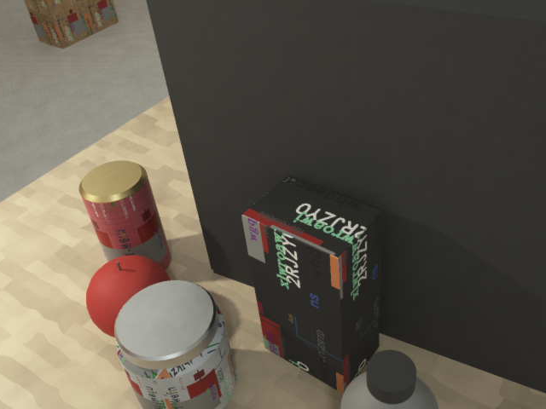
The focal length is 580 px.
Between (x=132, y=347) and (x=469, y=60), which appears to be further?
(x=132, y=347)

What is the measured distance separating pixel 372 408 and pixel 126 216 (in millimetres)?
314

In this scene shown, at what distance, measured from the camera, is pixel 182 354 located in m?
0.436

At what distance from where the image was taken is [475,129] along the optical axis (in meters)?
0.367

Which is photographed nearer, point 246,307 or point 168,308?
point 168,308

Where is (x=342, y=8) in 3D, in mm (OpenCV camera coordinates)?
(44, -123, 364)

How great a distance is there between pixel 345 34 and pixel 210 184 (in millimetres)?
217

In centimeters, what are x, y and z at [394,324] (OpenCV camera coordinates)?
(11.1, 11.0, 52.9)

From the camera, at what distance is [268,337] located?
0.531 meters

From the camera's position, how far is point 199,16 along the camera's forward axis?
42.6cm

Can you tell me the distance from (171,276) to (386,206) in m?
0.283

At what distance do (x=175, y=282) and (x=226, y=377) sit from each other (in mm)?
91

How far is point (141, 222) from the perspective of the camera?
22.88 inches

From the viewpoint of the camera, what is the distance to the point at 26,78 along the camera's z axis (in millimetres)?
2454

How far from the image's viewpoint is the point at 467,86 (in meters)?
0.352

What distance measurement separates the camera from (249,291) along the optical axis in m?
0.605
